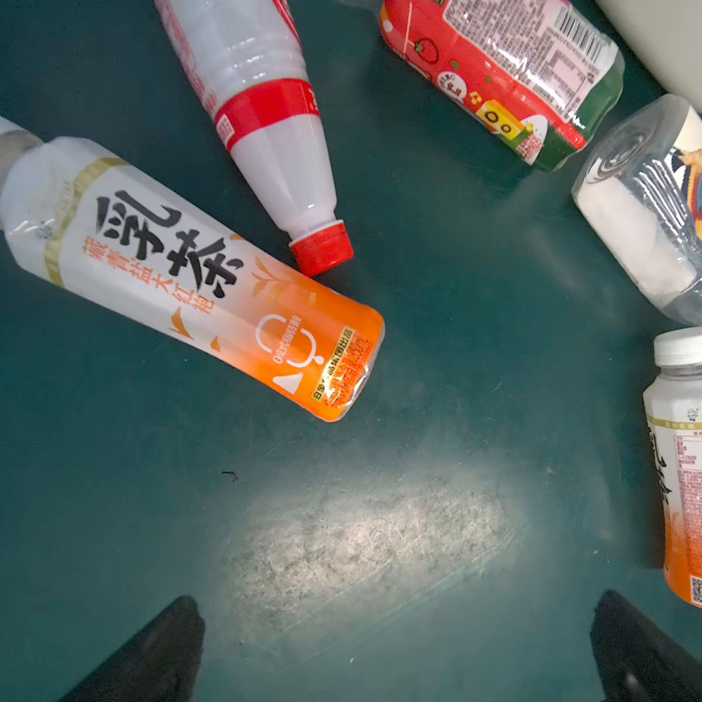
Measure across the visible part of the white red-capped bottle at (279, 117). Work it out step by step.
Physical size ≈ 4.5 cm
Endpoints: (223, 142), (316, 102)
Apparent size = √((316 - 223)² + (142 - 102)²) = 101 px
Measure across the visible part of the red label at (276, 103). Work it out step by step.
Physical size ≈ 4.6 cm
Endpoints: (216, 128), (312, 90)
Apparent size = √((312 - 216)² + (128 - 90)²) = 103 px
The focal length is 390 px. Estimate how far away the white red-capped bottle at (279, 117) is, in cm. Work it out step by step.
Distance from the camera = focal length · physical size / apparent size = 390 · 4.5 / 101 = 17.4 cm
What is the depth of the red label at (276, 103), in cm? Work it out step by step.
Distance from the camera = focal length · physical size / apparent size = 390 · 4.6 / 103 = 17.4 cm
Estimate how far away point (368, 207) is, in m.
0.230
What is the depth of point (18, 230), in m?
0.151
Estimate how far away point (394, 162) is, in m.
0.232
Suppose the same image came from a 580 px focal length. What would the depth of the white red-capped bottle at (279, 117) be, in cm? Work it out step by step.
Distance from the camera = focal length · physical size / apparent size = 580 · 4.5 / 101 = 25.8 cm
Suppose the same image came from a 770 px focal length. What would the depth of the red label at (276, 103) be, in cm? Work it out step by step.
Distance from the camera = focal length · physical size / apparent size = 770 · 4.6 / 103 = 34.4 cm
